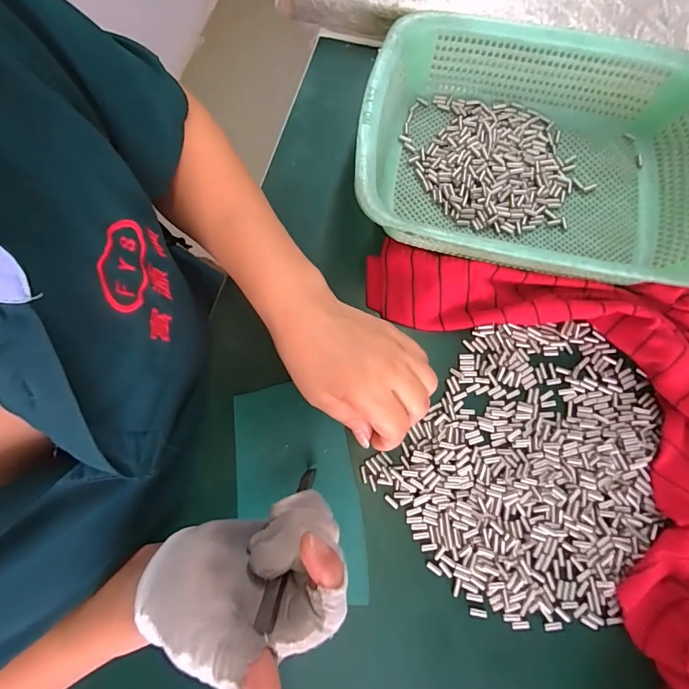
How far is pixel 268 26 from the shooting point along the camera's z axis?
1.339 metres

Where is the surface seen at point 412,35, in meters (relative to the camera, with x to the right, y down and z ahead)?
(0.062, -0.280, 0.350)

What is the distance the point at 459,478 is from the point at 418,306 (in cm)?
14.8

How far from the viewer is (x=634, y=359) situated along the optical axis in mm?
352

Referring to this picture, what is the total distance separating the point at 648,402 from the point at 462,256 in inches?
7.99

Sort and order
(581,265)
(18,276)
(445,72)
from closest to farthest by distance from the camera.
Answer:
1. (18,276)
2. (581,265)
3. (445,72)

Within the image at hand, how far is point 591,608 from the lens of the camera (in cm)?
33.2

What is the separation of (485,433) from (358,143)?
0.261 metres

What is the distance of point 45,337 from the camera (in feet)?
0.527

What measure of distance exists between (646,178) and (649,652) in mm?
397

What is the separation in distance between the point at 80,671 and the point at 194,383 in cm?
19.7

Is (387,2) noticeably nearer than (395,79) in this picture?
No

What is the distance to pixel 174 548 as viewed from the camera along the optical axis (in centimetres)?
26.9

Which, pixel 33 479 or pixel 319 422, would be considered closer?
pixel 33 479

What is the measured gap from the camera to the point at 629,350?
0.352m

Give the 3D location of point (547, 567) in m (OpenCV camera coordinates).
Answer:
(0.162, 0.176, 0.338)

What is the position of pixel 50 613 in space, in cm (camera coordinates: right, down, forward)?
(-16.7, 15.2, 24.5)

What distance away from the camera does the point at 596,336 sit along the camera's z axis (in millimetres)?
368

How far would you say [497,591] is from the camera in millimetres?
332

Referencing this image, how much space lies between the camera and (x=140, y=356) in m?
0.227

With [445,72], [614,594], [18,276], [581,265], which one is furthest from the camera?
[445,72]

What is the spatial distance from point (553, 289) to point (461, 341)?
0.090 metres

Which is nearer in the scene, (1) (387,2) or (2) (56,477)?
(2) (56,477)
